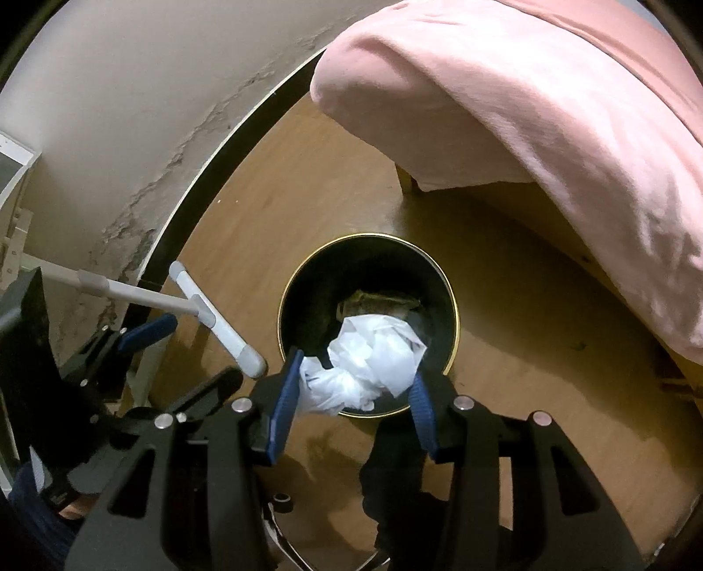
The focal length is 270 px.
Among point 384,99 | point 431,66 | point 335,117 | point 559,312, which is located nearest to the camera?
point 431,66

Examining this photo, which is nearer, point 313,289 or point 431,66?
point 431,66

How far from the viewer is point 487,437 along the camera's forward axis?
0.199ft

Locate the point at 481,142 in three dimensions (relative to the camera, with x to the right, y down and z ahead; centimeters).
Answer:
(11.9, -13.5, 20.3)

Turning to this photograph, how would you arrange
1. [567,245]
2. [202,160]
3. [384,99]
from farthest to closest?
[202,160]
[567,245]
[384,99]

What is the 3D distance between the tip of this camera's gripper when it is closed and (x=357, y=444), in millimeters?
513

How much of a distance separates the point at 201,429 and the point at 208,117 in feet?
2.908

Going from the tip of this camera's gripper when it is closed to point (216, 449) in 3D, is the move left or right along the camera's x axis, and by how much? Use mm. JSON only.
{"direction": "left", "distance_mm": 37}

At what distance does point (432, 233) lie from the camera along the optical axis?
1.902 feet

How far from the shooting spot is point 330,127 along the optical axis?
73.4cm

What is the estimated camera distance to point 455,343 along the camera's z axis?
293mm

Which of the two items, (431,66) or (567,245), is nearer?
(431,66)

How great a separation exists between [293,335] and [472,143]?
0.336m

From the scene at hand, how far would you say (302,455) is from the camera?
22.17 inches

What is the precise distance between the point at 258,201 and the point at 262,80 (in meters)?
0.444

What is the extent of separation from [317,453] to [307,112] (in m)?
1.032

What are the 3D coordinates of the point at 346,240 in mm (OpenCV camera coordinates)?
(-9, -65, 360)

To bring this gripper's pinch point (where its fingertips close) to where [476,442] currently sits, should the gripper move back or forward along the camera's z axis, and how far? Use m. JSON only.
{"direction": "back", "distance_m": 0.069}

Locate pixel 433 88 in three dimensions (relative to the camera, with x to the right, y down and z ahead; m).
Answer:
(0.068, -0.171, 0.176)

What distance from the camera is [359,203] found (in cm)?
64.4

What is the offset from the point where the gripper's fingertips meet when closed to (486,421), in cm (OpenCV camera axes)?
(3.9, 0.3, -6.3)

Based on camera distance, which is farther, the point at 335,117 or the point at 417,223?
the point at 417,223

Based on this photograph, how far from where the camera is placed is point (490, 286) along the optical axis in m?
0.521

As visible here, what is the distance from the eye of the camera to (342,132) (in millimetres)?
714

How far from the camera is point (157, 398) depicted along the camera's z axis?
0.728 metres

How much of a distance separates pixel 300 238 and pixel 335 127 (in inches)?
15.17

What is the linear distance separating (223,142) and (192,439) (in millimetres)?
921
